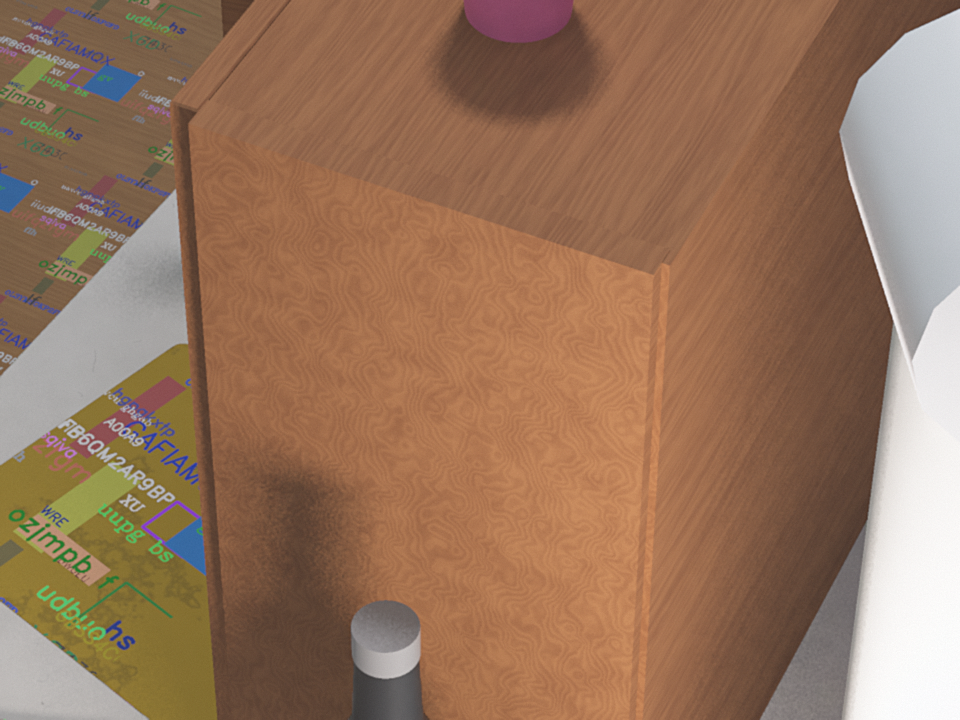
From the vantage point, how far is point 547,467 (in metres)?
1.484

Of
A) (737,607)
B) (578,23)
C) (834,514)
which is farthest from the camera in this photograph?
(834,514)

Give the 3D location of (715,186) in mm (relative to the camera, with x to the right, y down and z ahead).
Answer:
(97, -72, 1415)

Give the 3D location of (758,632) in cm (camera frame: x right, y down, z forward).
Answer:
(14.3, 14.0, 176.1)

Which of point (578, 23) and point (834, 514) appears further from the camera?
point (834, 514)

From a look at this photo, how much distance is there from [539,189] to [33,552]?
23.57 inches

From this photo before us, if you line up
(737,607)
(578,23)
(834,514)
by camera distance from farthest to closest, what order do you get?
(834,514)
(737,607)
(578,23)

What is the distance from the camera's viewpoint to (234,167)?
1446 millimetres

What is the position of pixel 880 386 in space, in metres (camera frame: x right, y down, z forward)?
(0.216, 0.014, 1.852)

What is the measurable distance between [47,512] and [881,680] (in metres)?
0.764

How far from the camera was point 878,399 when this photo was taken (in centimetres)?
185.8

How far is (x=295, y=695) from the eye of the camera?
1.681m

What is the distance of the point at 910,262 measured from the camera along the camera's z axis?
1114mm

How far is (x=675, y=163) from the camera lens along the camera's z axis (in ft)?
4.676

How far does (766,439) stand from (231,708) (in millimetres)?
303

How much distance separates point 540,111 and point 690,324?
0.361ft

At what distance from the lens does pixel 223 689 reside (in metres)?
1.723

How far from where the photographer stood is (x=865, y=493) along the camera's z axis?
1907 millimetres

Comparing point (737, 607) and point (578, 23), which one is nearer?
point (578, 23)

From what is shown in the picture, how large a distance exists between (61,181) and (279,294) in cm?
207.5

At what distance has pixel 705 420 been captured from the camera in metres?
1.517

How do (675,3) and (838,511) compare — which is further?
(838,511)

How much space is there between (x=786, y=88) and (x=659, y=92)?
5.5cm
